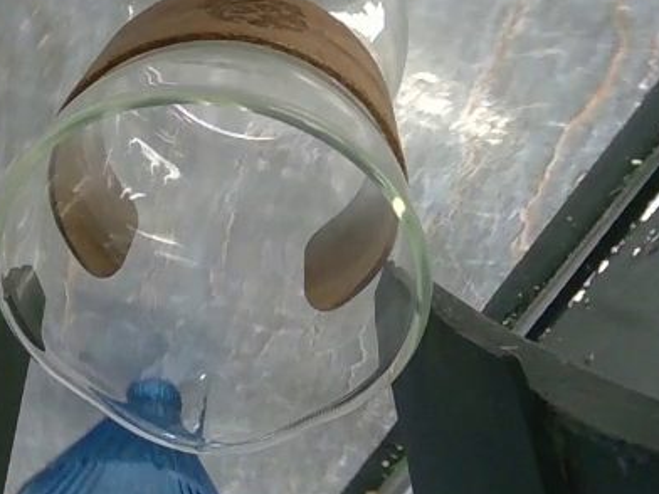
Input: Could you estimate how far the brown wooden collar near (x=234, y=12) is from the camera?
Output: 12.7 cm
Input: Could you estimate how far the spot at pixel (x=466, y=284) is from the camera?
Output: 34.0 cm
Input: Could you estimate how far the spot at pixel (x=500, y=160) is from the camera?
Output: 30.7 cm
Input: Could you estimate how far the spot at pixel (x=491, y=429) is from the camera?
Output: 9.8 cm
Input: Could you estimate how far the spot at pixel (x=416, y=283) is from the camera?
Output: 12.9 cm
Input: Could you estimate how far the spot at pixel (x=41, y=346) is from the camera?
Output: 12.5 cm
